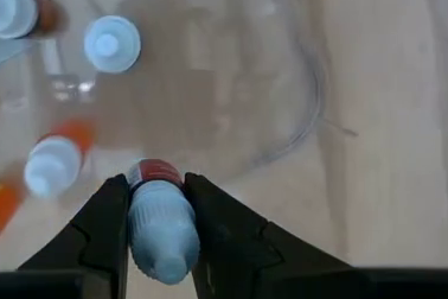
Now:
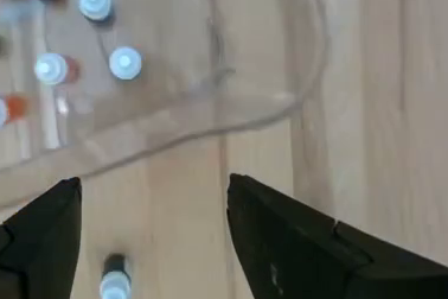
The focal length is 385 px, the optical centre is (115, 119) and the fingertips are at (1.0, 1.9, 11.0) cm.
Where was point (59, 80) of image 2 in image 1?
[68, 185]
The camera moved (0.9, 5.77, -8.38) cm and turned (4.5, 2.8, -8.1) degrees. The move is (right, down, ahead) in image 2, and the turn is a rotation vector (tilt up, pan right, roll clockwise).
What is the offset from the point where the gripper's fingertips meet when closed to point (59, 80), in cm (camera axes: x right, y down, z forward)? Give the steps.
Same point in image 1: (68, 185)
Lens distortion: small
Without the rotation = (68, 185) rotated by (-4.5, -2.8, 8.1) degrees = (37, 208)
Shift in y = 208 - 80 = 128 px
Pixels from centre = 208 - 119 = 89 px
Depth = (focal length * move down - pixels from centre * move ahead) / shift = (385 * 5.77 - 89 * (-8.38)) / 128 = (2221.45 - (-745.82)) / 128 = 2967.27 / 128 = 23.2 cm
Right of the camera = (x - centre x) * depth / focal length = (59 - 115) * 23.2 / 385 = -3.4 cm
Down from the camera = (y - centre y) * depth / focal length = (80 - 119) * 23.2 / 385 = -2.4 cm
Offset = (right, down, depth) - fingertips = (-3.4, -2.4, 23.2) - (1.0, 1.9, 11.0) = (-4.4, -4.3, 12.2) cm
Between the fingers? no
